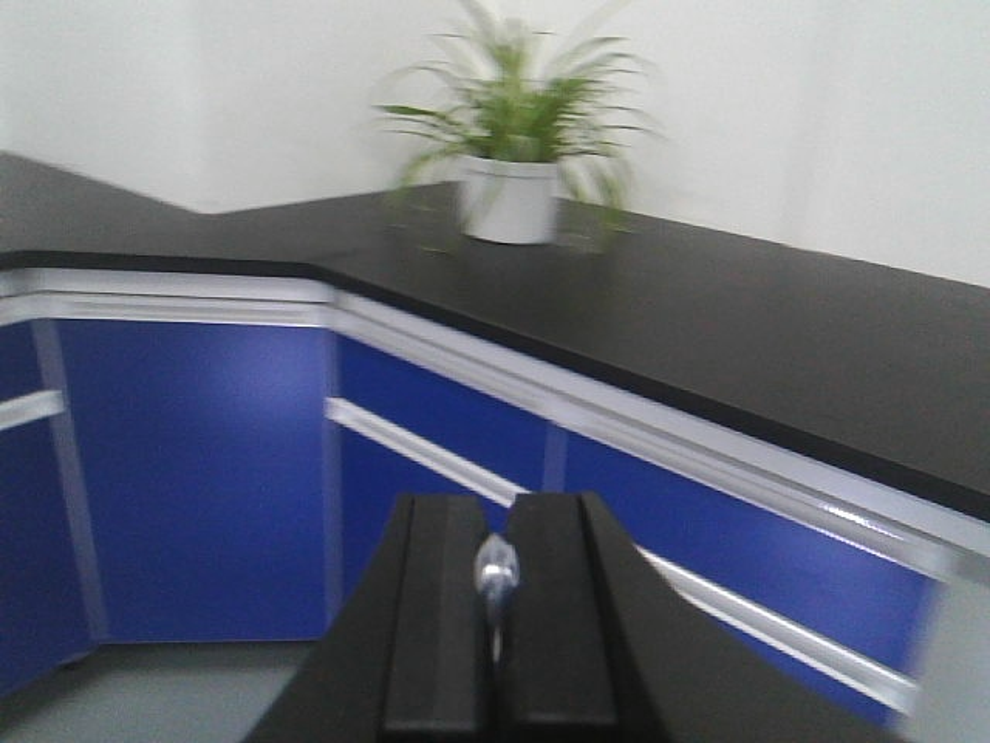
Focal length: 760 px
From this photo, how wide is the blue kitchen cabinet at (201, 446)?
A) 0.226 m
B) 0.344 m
B
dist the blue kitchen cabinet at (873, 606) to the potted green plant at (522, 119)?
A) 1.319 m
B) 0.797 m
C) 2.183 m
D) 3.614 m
B
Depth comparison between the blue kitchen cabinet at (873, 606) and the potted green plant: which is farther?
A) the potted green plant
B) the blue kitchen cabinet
A
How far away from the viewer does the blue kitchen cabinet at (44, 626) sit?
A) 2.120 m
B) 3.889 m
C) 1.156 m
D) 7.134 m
C
